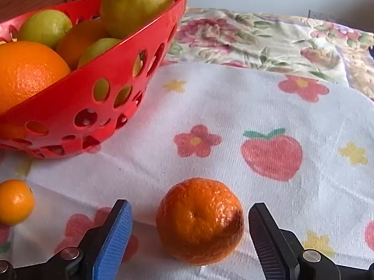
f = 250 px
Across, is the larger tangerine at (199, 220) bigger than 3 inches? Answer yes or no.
No.

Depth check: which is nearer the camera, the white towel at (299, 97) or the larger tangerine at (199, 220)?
The larger tangerine.

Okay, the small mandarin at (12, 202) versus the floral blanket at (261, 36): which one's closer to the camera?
The small mandarin.

